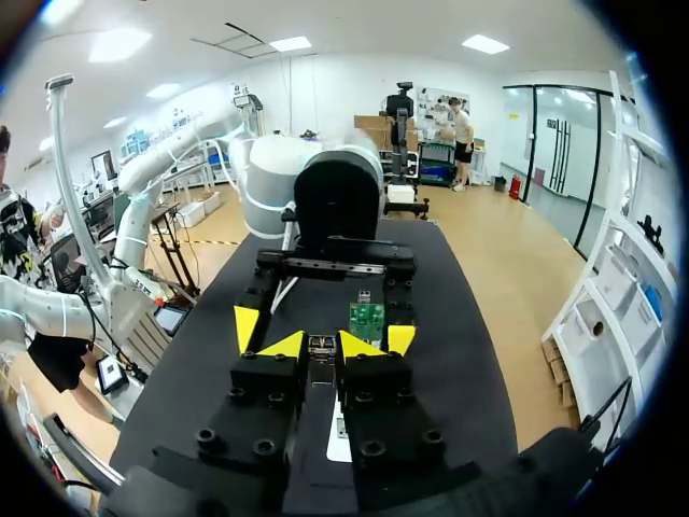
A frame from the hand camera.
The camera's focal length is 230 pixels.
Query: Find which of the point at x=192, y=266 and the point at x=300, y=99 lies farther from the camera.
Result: point at x=300, y=99
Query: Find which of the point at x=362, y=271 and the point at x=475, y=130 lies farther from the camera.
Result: point at x=475, y=130
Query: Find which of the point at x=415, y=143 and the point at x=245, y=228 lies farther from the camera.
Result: point at x=415, y=143
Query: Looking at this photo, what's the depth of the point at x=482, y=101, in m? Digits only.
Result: 2.93
